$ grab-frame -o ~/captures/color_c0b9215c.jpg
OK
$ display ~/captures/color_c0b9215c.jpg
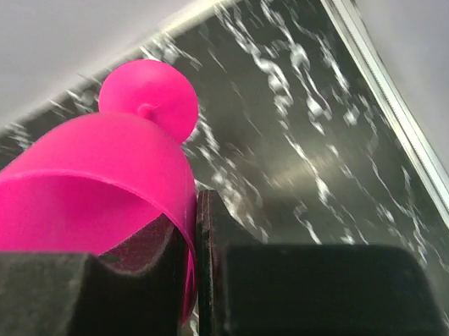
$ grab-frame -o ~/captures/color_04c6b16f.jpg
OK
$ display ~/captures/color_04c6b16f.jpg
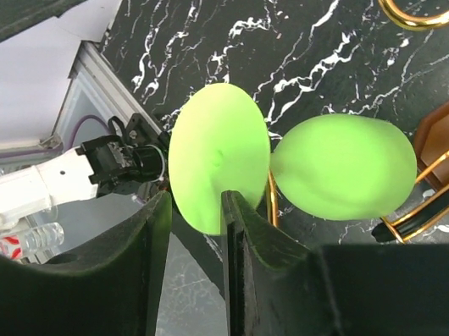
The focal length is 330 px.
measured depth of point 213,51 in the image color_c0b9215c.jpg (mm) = 485
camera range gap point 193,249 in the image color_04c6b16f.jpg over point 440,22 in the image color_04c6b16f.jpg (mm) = 454
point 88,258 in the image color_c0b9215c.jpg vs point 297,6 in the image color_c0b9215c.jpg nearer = point 88,258 in the image color_c0b9215c.jpg
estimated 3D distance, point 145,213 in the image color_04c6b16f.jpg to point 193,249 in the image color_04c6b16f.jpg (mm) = 474
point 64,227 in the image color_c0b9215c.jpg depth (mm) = 155
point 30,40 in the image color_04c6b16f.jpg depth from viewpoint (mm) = 591
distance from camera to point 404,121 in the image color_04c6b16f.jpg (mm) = 361
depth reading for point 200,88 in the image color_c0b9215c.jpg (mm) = 484
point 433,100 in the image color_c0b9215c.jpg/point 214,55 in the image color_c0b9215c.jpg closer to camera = point 433,100 in the image color_c0b9215c.jpg
